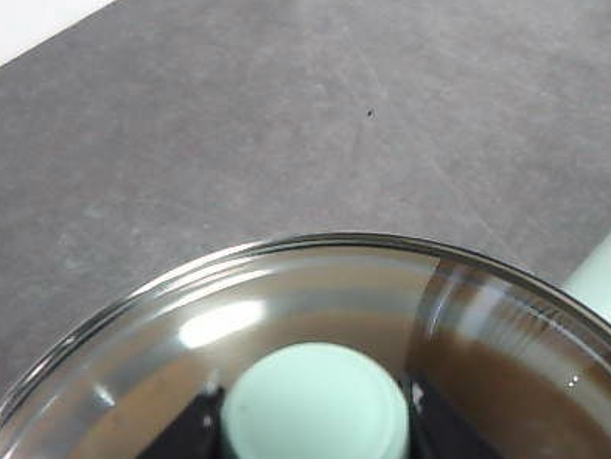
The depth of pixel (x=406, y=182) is 428 mm.
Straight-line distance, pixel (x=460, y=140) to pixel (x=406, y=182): 53 mm.
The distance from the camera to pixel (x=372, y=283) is 185 mm.
